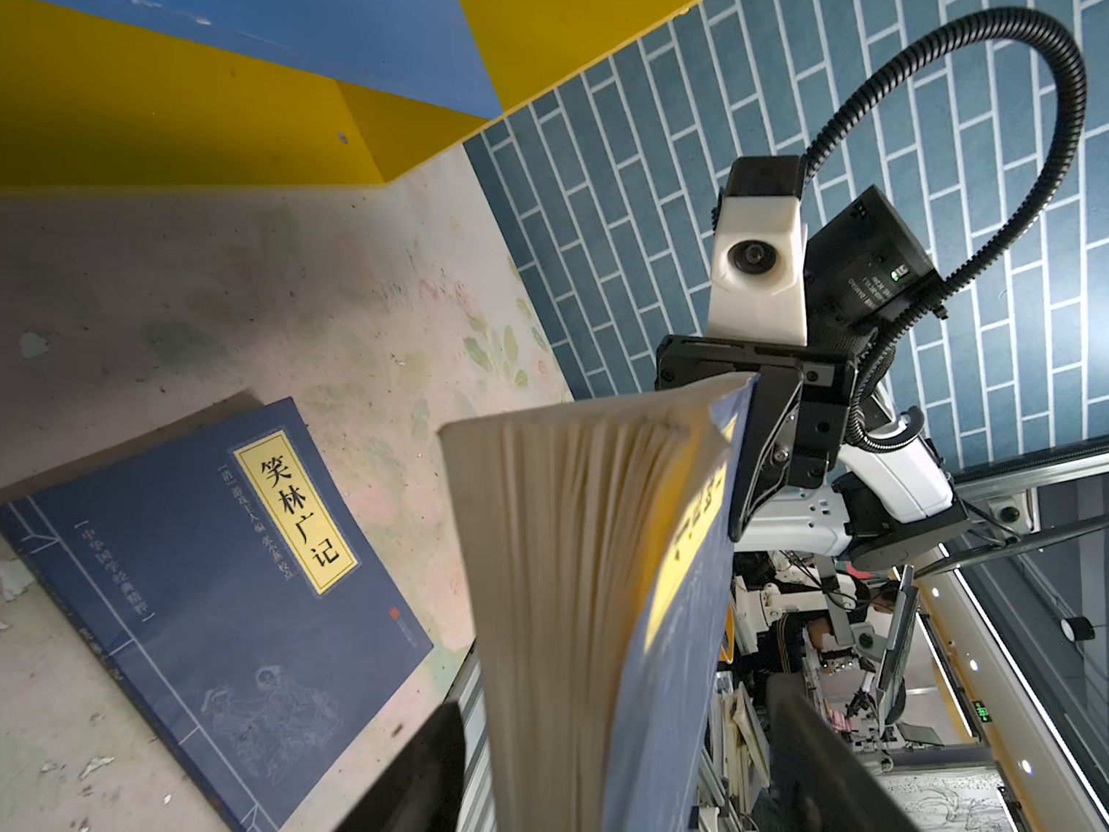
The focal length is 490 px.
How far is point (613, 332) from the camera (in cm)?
79.8
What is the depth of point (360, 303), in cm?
41.0
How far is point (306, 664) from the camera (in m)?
0.281
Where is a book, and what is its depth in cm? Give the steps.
Position in the image: (202, 556)
Opposite edges: (137, 454), (354, 737)
Size in pixels = √((354 - 137)² + (737 - 454)²) = 357 px
Physical size ≈ 18.4 cm
Depth = focal length · physical size / size in pixels = 490 · 18.4 / 357 = 25.3 cm
